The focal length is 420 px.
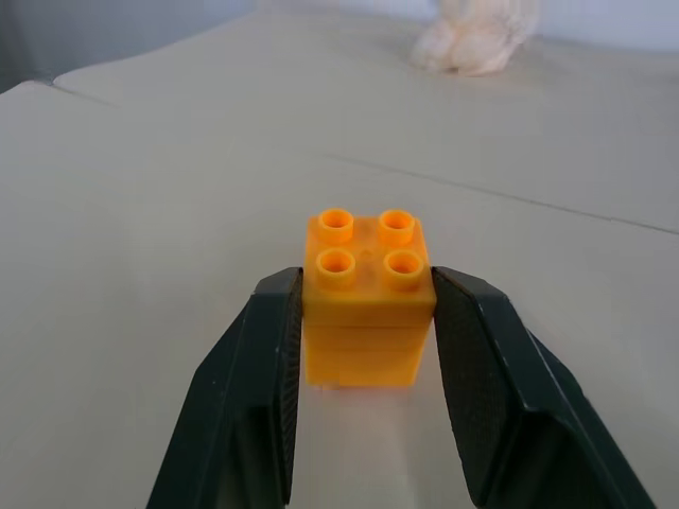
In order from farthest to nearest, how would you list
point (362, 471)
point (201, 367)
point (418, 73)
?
point (418, 73), point (362, 471), point (201, 367)

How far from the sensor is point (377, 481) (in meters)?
0.093

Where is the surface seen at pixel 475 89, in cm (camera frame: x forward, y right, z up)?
(35.7, 11.7, 14.3)

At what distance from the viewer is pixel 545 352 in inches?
2.56

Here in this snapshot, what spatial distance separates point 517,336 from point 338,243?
0.052m

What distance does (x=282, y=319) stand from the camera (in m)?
0.071

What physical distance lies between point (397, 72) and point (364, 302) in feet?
1.102

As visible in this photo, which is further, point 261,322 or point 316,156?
point 316,156

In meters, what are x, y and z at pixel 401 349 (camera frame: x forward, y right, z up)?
(0.105, 0.015, -0.023)

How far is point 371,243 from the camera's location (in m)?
0.109

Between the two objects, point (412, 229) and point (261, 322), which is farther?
point (412, 229)

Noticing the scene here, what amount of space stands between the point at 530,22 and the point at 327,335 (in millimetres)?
376

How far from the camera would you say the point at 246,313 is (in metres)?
0.072

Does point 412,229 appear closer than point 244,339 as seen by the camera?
No

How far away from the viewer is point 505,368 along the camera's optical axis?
0.204 feet

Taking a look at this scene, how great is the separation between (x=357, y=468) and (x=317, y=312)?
0.119 feet

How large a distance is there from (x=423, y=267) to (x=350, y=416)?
39 millimetres

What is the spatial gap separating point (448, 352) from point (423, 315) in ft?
0.037

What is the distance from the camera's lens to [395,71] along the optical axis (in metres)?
0.377

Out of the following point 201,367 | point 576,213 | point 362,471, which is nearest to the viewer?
point 201,367

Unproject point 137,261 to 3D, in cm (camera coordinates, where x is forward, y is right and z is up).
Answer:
(15.5, -7.6, -0.2)

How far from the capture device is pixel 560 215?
0.209 metres

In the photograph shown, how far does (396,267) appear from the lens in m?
0.101
